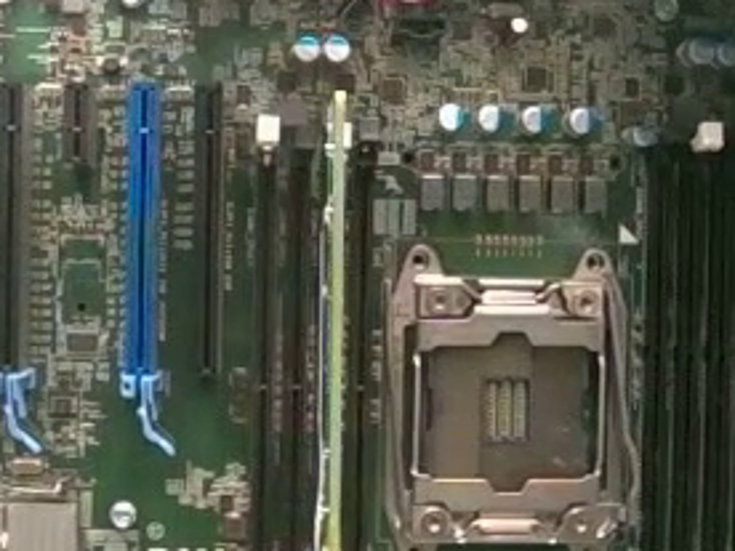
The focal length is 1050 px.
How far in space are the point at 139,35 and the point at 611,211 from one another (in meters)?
0.160

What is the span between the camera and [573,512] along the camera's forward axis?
0.342m

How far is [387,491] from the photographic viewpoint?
338 millimetres

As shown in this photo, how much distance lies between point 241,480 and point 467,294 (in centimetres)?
9.3

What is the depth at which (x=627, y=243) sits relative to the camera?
1.129 feet

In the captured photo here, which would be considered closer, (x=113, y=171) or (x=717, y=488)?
(x=113, y=171)

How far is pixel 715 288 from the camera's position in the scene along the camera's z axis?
0.346m

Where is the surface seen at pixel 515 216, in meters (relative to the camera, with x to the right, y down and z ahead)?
(0.046, -0.019, 0.340)

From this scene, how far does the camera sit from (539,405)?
1.119ft

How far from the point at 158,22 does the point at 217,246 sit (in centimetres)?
7.4

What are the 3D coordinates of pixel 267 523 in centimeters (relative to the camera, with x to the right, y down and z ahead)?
(-3.2, 7.8, 33.4)

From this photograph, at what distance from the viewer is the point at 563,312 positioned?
0.339 m

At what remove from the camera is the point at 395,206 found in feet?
1.100

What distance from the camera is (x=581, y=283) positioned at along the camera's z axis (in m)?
0.340

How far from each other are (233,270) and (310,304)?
0.088 feet

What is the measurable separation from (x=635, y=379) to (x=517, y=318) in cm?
4.5

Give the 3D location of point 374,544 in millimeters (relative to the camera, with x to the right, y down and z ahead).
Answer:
(1, 85, 339)

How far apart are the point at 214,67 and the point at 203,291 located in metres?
0.071

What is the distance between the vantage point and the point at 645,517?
346mm
